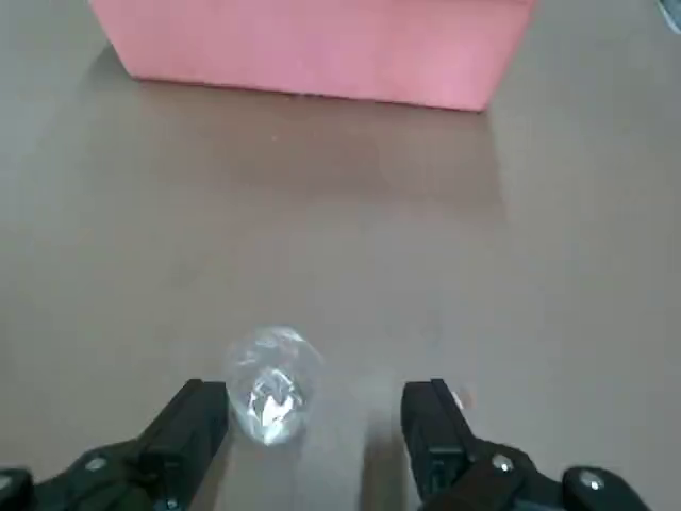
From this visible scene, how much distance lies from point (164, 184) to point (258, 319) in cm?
12.3

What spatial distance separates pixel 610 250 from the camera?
0.261 m

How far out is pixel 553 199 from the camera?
0.283m

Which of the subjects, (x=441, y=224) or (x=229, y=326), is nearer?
(x=229, y=326)

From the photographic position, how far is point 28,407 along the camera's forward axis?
7.71 inches

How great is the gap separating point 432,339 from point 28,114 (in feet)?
1.106

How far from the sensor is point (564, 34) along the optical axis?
1.325 feet

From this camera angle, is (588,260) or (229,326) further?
(588,260)

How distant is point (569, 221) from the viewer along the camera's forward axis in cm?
27.2

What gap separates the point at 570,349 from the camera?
8.77 inches

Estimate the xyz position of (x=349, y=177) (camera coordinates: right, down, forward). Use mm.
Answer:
(4, -57, 286)

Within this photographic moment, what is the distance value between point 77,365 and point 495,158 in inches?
11.61

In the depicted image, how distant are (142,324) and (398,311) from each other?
140mm

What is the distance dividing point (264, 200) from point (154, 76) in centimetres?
16.0

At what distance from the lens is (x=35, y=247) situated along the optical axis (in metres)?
0.246

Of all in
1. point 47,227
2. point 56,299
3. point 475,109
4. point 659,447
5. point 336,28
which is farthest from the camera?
point 475,109

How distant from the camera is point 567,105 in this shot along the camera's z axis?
34.1cm

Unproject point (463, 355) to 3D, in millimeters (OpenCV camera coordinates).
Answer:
(64, 51, 219)

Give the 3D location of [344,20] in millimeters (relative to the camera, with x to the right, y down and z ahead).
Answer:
(0, -161, 275)

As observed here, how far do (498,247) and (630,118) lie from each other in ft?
0.629

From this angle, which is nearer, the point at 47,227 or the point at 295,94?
the point at 47,227

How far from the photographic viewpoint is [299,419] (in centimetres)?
19.8

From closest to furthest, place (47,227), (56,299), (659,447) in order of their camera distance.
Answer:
(659,447)
(56,299)
(47,227)
